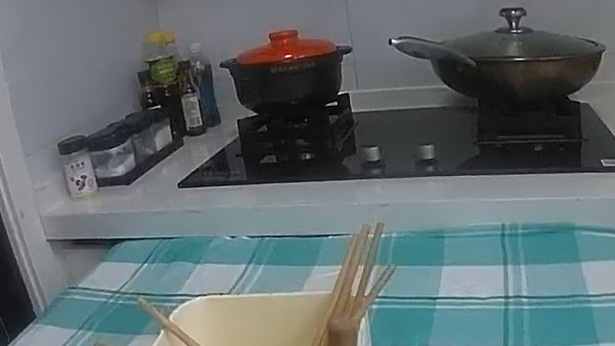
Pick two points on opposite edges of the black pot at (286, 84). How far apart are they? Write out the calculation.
Physical size ≈ 22.1 cm
Edge pixels: (238, 99), (343, 45)
Size in the image = √((343 − 238)² + (99 − 45)²) = 118 px
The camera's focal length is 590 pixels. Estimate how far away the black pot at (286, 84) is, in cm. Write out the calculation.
Depth = focal length × physical size / size in the image = 590 × 22.1 / 118 = 110.5 cm
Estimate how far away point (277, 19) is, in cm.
132.1
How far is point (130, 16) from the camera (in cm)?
124.6
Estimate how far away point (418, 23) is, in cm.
126.2
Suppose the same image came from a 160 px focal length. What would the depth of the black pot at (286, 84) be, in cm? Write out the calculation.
Depth = focal length × physical size / size in the image = 160 × 22.1 / 118 = 30.0 cm
